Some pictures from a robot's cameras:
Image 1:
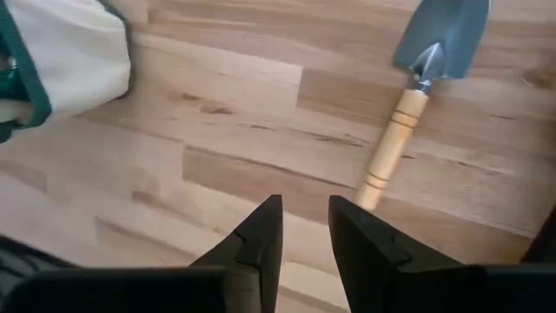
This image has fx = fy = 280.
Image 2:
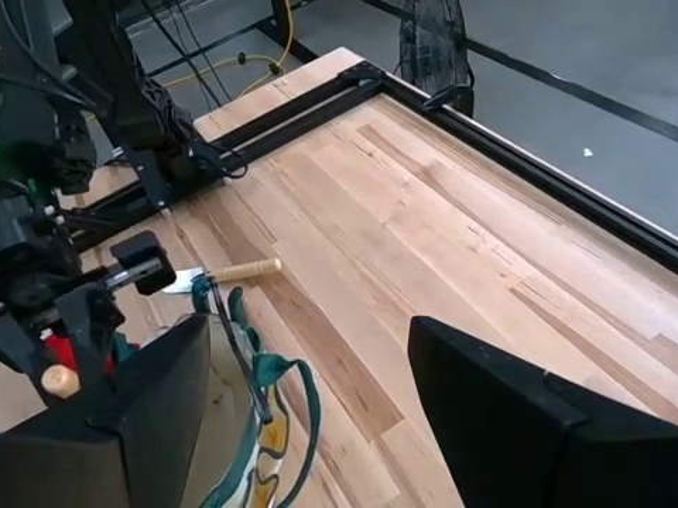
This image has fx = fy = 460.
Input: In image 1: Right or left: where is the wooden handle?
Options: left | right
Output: right
